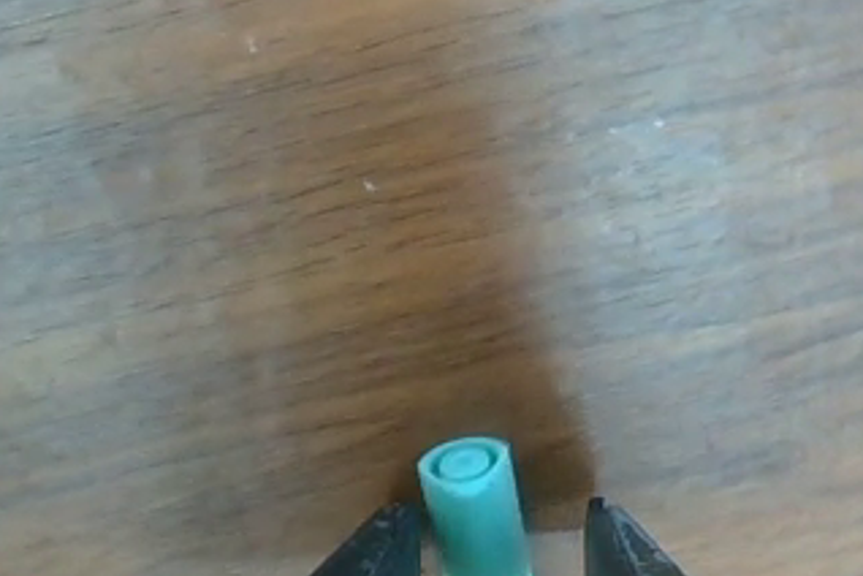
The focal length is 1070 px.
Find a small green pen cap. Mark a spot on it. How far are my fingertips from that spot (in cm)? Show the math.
Where the fingertips would meet: at (497, 523), depth ≈ 14.9 cm
Small green pen cap: at (470, 501), depth ≈ 14.1 cm
Ahead = object depth − fingertip depth = 14.1 − 14.9 = -0.8 cm
Right of the fingertips ≈ -0.3 cm
Down from the fingertips ≈ -0.4 cm
Straight-line distance = √(ahead² + right² + down²) = √((-0.8)² + (-0.3)² + (-0.4)²) = 0.9 cm
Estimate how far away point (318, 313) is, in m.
0.133
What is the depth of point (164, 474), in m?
0.141
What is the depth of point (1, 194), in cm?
11.9
